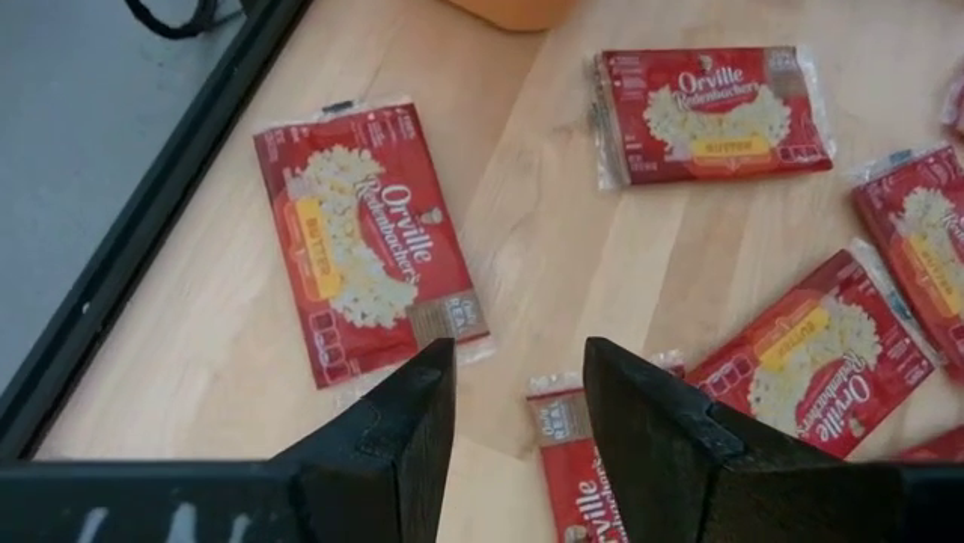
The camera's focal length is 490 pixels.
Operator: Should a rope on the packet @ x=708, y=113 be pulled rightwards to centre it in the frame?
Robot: no
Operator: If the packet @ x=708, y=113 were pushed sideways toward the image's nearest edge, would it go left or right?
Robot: right
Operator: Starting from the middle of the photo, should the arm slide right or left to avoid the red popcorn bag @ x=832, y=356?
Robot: left
